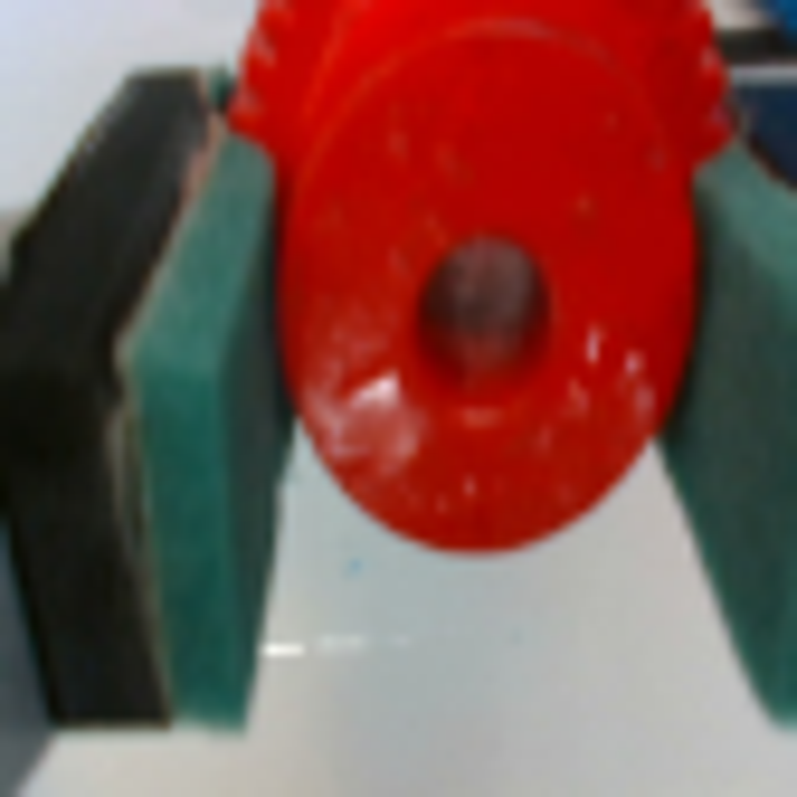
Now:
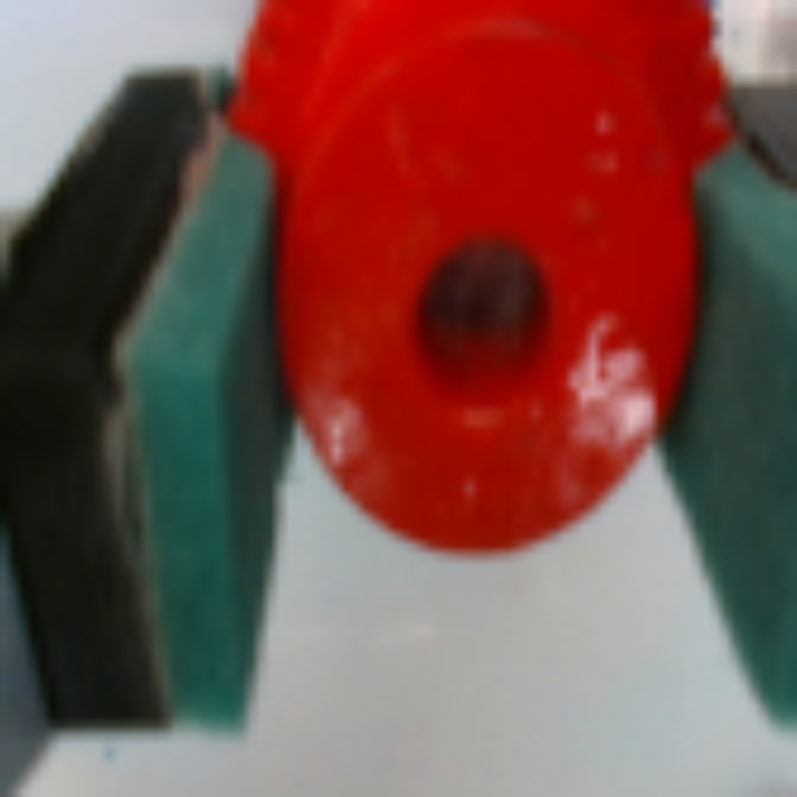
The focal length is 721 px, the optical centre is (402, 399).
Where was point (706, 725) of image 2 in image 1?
[724, 737]
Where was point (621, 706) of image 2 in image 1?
[648, 726]
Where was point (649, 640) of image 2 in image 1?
[674, 666]
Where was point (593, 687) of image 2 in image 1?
[623, 711]
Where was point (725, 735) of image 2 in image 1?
[740, 745]
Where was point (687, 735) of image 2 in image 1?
[707, 747]
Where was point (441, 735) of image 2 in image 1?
[486, 762]
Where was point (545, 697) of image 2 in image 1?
[581, 722]
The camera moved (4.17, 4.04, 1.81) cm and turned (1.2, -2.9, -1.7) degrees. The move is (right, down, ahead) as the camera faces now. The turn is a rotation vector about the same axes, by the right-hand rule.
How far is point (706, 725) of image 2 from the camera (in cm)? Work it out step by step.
Match in image 1: (724, 737)
Lens distortion: too large to triangulate
Depth: about 37.4 cm
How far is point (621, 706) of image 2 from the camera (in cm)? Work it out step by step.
Match in image 1: (648, 726)
Lens distortion: too large to triangulate
Depth: about 36.7 cm
